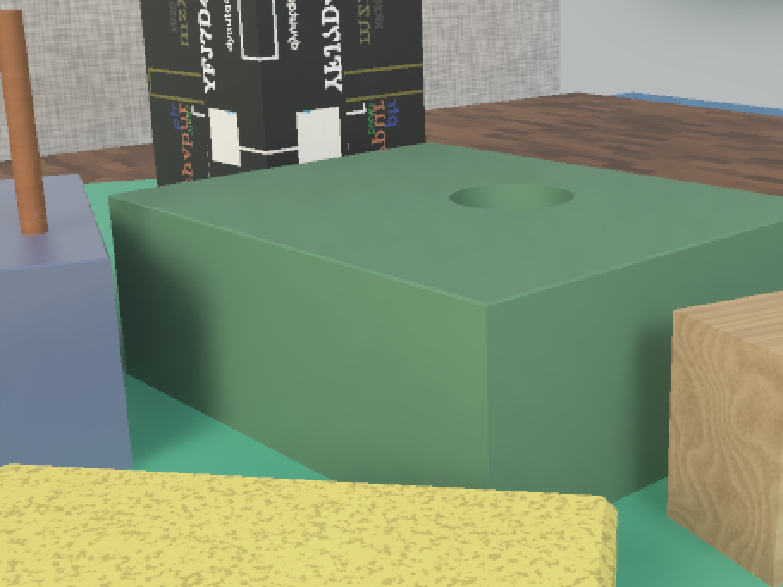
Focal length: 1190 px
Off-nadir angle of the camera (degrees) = 74
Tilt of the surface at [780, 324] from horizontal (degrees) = 0
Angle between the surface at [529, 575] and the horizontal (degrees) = 0
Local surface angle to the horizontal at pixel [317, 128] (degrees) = 90
